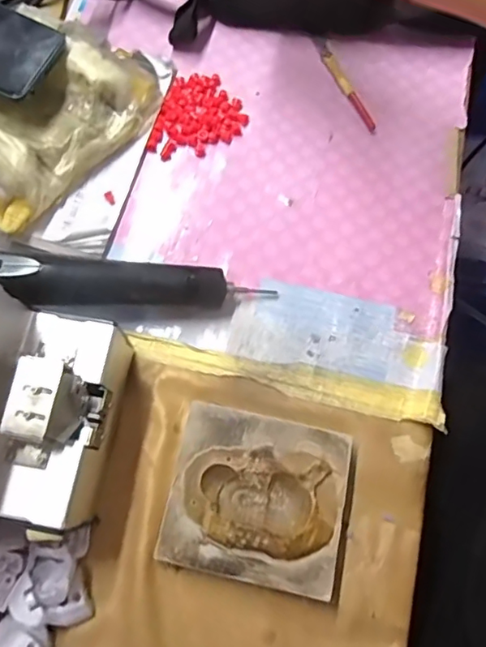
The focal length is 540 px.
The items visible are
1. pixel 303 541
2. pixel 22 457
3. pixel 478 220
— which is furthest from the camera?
pixel 478 220

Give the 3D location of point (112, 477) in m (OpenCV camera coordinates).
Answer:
(-0.095, 0.110, 0.406)

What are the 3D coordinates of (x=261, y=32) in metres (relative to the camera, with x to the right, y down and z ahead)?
(0.019, -0.291, 0.514)

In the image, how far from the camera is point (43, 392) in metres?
0.314

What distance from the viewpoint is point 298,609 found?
38.4 centimetres

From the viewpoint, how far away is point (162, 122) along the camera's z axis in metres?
0.476

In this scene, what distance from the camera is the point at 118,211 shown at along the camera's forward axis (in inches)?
17.86

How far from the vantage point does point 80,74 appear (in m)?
0.444

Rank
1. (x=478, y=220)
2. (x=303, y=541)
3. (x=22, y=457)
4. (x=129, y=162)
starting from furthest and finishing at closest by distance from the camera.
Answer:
(x=478, y=220) → (x=129, y=162) → (x=303, y=541) → (x=22, y=457)

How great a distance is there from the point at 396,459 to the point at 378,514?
0.040 metres

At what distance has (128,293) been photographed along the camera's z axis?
15.72 inches

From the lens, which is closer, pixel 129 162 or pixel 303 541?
pixel 303 541

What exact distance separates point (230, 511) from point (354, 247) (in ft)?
0.746

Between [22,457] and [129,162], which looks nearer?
[22,457]

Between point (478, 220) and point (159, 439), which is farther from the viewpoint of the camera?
point (478, 220)

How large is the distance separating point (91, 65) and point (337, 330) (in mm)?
307

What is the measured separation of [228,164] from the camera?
473mm

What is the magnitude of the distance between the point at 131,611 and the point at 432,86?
1.638ft

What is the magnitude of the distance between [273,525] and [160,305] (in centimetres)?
17.3

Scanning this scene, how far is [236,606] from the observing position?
38.5cm

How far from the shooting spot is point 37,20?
0.449 m

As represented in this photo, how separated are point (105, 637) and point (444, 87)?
0.523 meters

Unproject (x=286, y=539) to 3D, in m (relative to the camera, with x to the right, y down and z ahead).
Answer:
(0.028, 0.136, 0.364)
